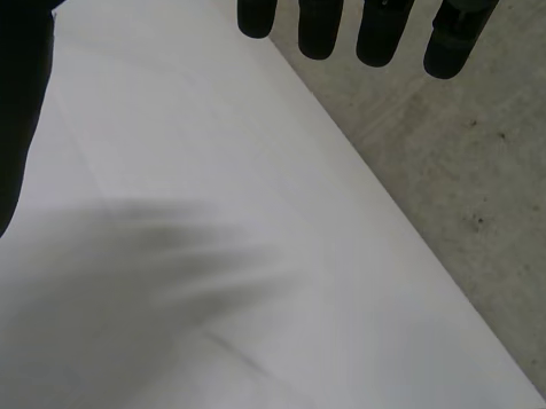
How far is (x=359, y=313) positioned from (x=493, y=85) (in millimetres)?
437

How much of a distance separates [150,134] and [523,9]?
0.556 m

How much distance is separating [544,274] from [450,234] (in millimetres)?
123

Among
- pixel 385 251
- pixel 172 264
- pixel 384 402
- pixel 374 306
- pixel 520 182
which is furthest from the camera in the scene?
pixel 520 182

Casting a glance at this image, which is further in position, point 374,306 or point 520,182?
point 520,182

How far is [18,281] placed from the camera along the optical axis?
0.170m

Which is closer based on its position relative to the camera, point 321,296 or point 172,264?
point 172,264

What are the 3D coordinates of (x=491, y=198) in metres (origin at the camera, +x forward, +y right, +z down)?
(0.638, 0.295, -0.007)

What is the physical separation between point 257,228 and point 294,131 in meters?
0.245

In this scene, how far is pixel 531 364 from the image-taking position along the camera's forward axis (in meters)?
0.611

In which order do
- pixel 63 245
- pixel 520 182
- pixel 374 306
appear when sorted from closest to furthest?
pixel 63 245
pixel 374 306
pixel 520 182

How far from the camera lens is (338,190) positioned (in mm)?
522

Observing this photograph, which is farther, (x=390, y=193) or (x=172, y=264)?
(x=390, y=193)

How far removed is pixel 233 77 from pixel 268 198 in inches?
8.12

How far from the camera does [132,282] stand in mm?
211

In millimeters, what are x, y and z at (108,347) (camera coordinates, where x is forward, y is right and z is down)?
(180, -68, 59)

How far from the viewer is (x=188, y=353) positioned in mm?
209

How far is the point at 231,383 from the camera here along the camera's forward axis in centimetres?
21.6

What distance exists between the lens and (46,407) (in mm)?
149

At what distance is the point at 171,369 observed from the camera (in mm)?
195

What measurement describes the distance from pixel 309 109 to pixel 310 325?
0.442 meters

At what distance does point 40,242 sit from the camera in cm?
18.9

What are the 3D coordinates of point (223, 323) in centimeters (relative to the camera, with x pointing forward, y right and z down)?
(23.9, -2.7, 6.4)
